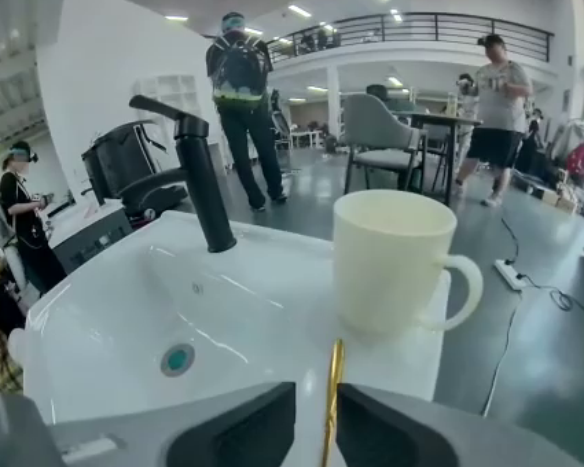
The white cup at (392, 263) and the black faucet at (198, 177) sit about 24 cm from each other.
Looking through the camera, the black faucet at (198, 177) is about 25 cm away.
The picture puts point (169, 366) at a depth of 25 cm.
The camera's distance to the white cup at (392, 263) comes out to 10 cm.
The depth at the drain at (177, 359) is 25 cm.
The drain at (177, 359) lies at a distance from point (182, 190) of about 258 cm.
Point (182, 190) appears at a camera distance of 244 cm.
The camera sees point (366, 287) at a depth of 12 cm.
